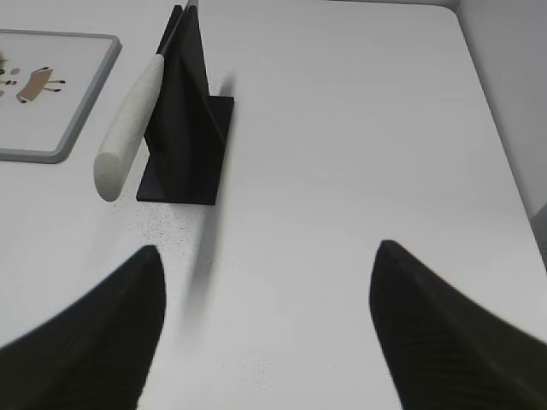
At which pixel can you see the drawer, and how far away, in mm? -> I don't see the drawer anywhere in the frame.
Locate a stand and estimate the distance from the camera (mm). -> (184,128), 395 millimetres
